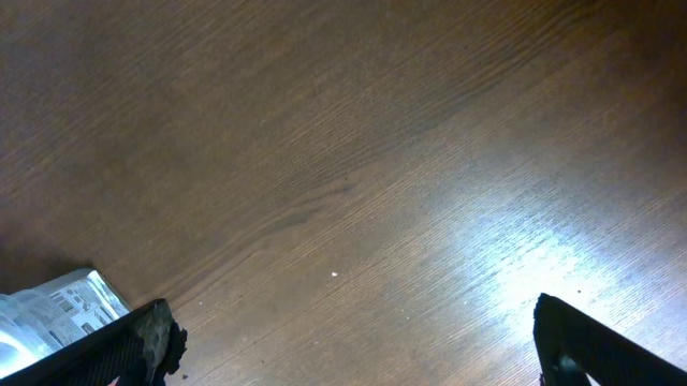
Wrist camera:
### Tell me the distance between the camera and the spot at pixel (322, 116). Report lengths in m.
0.317 m

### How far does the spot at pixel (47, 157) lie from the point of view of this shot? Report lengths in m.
0.311 m

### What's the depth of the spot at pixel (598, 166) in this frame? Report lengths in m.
0.334 m

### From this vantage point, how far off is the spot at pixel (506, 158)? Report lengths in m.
0.329 m

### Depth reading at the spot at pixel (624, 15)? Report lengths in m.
0.317 m

